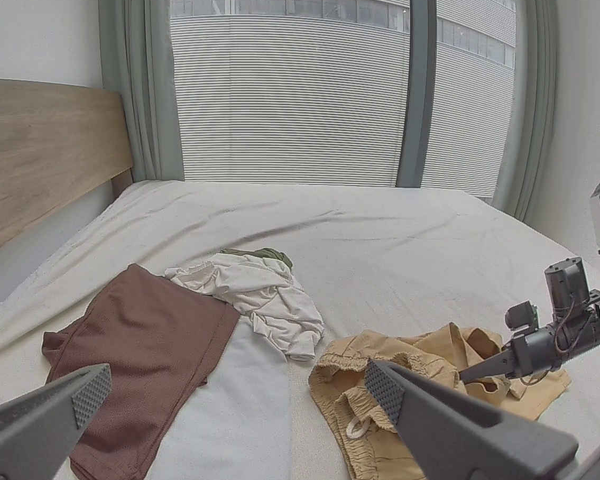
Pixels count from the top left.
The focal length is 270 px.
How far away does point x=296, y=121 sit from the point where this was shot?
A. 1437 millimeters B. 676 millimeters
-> A
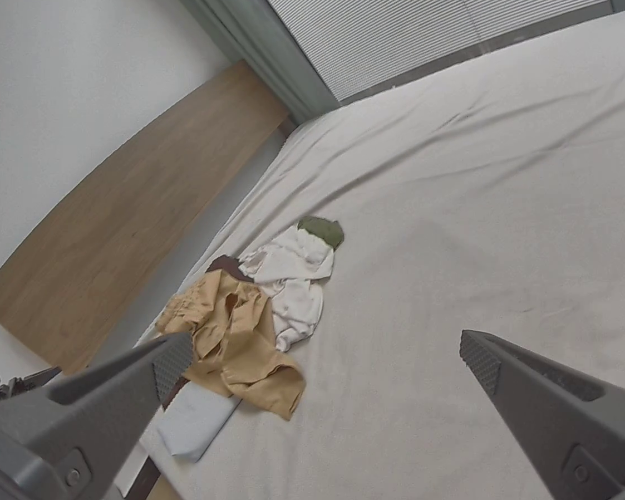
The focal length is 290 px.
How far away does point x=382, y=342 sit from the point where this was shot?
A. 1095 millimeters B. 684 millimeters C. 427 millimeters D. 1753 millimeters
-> C
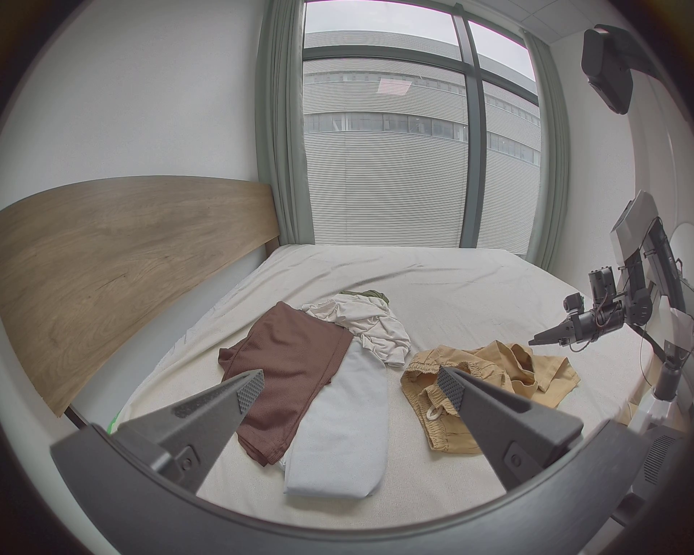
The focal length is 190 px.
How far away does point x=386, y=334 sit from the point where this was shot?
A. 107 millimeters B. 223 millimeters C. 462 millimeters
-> C
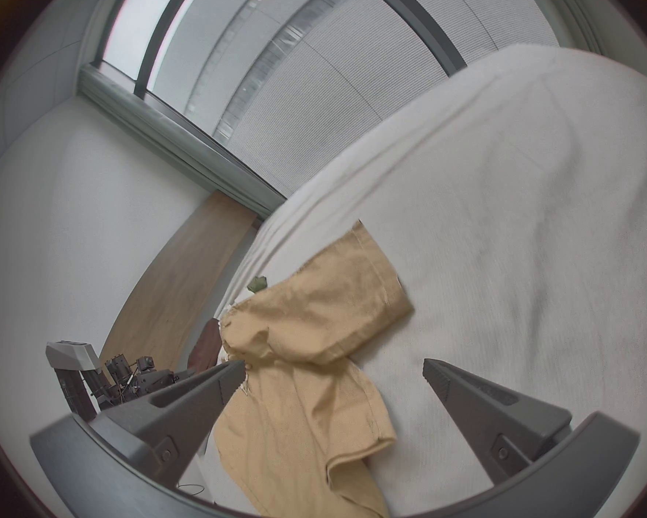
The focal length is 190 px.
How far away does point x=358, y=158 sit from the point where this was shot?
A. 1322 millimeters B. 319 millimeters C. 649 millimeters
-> C
